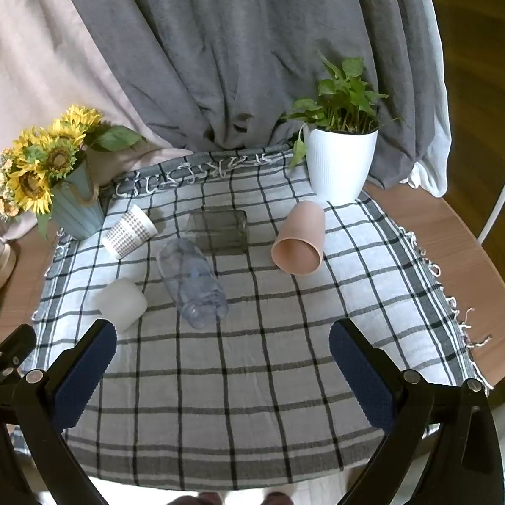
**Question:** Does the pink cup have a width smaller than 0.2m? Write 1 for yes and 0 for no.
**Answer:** 1

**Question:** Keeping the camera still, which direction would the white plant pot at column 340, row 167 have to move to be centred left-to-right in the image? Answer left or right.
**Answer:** Left

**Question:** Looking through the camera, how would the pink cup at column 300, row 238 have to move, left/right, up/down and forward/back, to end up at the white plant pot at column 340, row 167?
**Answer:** 0.101m to the right, 0.125m up, 0.068m forward

